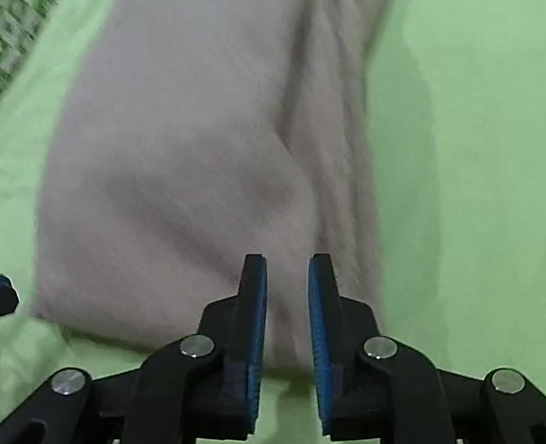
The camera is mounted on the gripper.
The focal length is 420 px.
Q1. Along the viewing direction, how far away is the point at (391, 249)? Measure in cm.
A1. 19.5 cm

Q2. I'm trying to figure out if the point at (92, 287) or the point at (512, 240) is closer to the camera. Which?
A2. the point at (512, 240)

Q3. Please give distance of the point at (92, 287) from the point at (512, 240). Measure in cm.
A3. 21.5 cm

